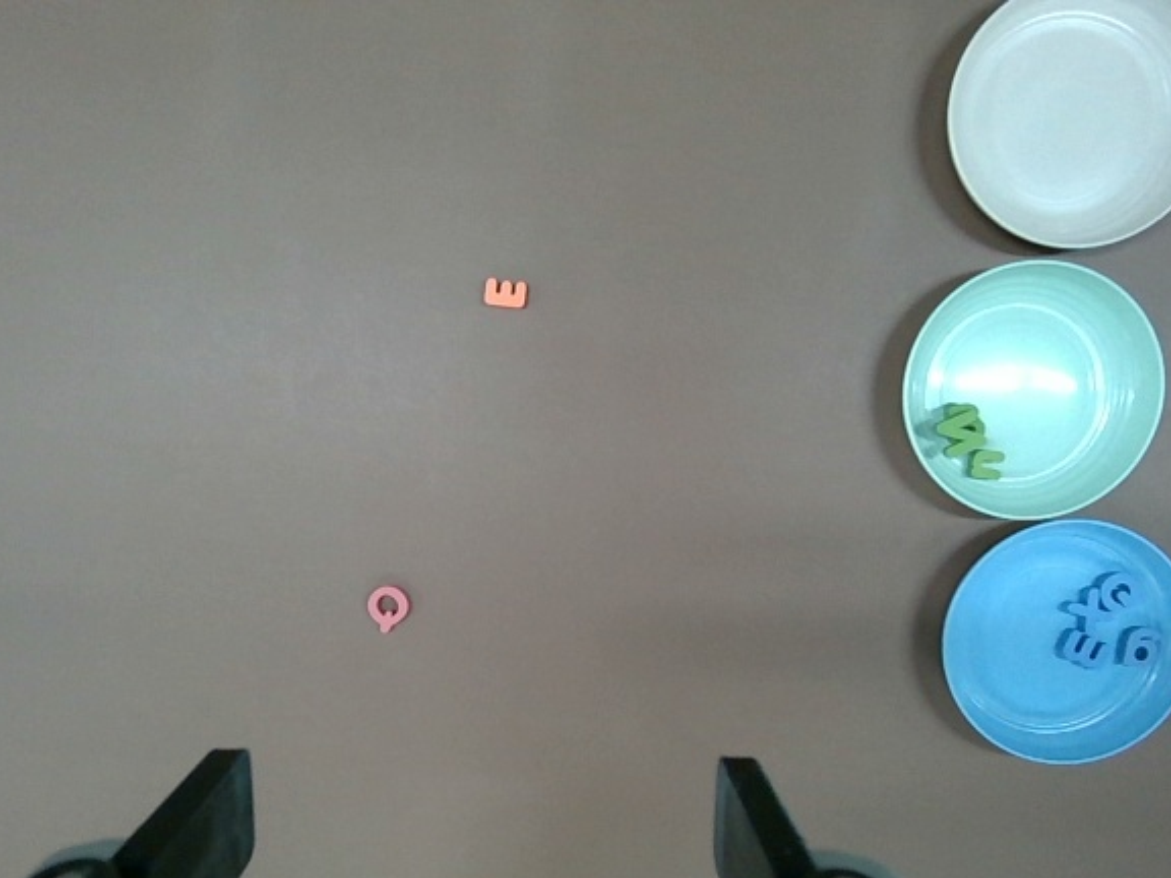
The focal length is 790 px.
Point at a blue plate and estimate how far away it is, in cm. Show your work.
Location: (1019, 671)
Edges: (1060, 521), (1060, 763)
Span in pixels = 763 - 521 = 242 px
Real span ~ 19.6 cm
Distance = focal length * real span / span in pixels = 790 * 19.6 / 242 = 64.0 cm
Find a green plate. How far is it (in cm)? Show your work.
Location: (1056, 336)
Edges: (1034, 261), (1034, 519)
Span in pixels = 519 - 261 = 258 px
Real span ~ 19.7 cm
Distance = focal length * real span / span in pixels = 790 * 19.7 / 258 = 60.3 cm
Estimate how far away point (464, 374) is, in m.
0.634
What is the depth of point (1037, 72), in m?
0.596
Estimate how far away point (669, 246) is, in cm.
62.0
